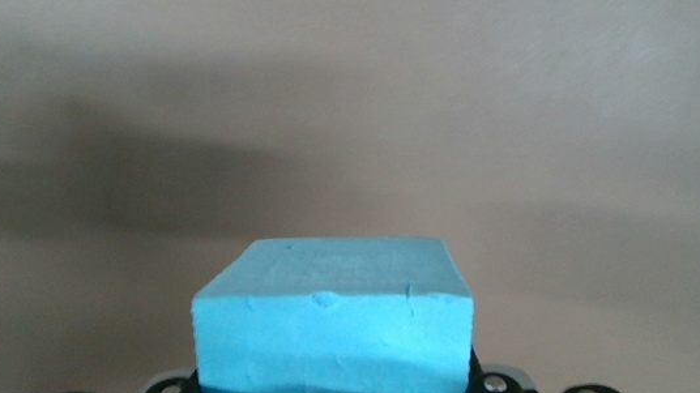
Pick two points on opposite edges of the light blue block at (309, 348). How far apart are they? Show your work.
Physical size ≈ 6.0 cm
Opposite edges: (196, 348), (469, 348)
Size in the image = 469 - 196 = 273 px
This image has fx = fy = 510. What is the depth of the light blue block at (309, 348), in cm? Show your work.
Depth = focal length · physical size / size in the image = 510 · 6.0 / 273 = 11.2 cm
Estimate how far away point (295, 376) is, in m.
0.11
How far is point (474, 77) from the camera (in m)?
0.34
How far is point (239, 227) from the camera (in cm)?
36.1
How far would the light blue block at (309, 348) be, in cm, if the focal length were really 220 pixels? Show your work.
Depth = focal length · physical size / size in the image = 220 · 6.0 / 273 = 4.8 cm
